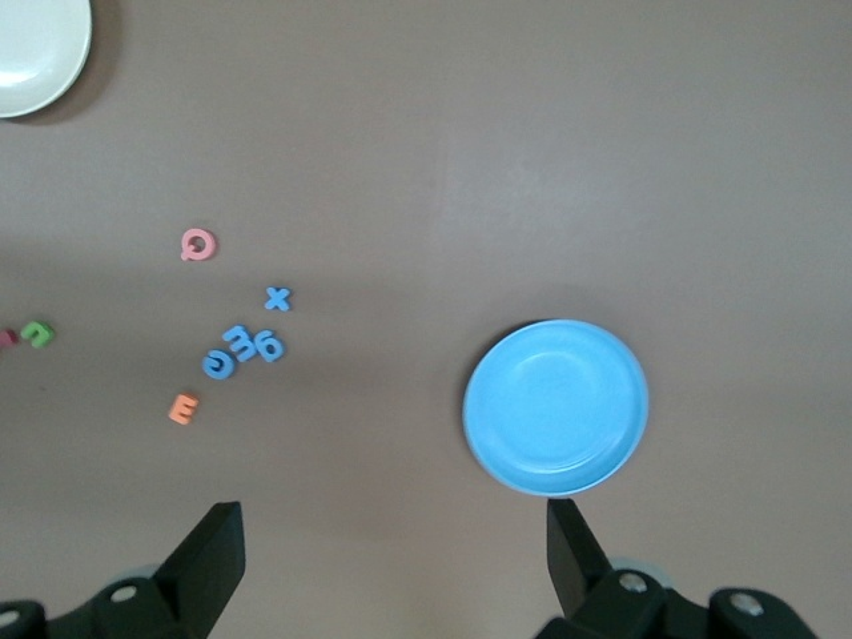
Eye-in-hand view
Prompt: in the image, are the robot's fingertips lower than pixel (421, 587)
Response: No.

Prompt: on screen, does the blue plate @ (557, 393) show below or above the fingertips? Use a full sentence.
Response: The blue plate @ (557, 393) appears above the fingertips in the image.

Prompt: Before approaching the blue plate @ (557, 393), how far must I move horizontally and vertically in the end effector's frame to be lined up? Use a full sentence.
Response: It's 15.7 centimeters to the right and 6.8 centimeters down in the gripper's frame.

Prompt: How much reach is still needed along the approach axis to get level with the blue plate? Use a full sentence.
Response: The remaining forward travel before the fingers are even with the blue plate is 40.5 centimeters.

